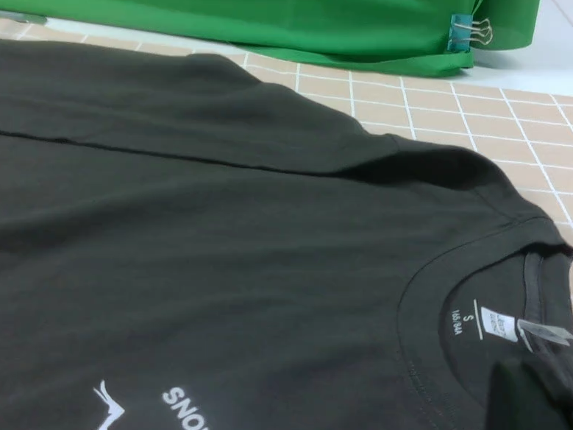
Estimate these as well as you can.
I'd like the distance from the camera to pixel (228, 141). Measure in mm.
In camera coordinates, pixel (228, 141) has a depth of 483 millimetres.
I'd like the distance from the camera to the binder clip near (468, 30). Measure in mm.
In camera coordinates, the binder clip near (468, 30) has a depth of 609 millimetres.
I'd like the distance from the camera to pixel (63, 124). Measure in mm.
In camera coordinates, pixel (63, 124) has a depth of 480 millimetres.
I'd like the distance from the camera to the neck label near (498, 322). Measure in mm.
In camera coordinates, the neck label near (498, 322) has a depth of 349 millimetres.
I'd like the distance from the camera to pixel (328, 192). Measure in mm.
In camera coordinates, pixel (328, 192) has a depth of 443 millimetres.
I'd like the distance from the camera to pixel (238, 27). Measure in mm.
In camera coordinates, pixel (238, 27) has a depth of 634 millimetres.
